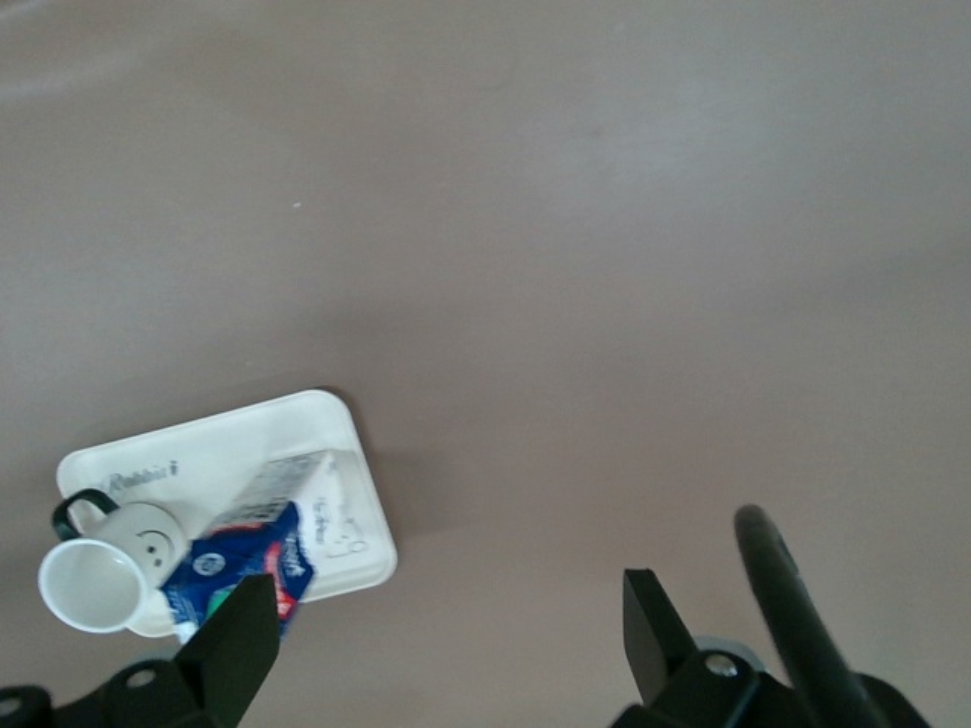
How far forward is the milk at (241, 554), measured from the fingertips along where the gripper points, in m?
0.250 m
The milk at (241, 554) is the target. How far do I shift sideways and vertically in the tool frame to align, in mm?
Left 166 mm, down 106 mm
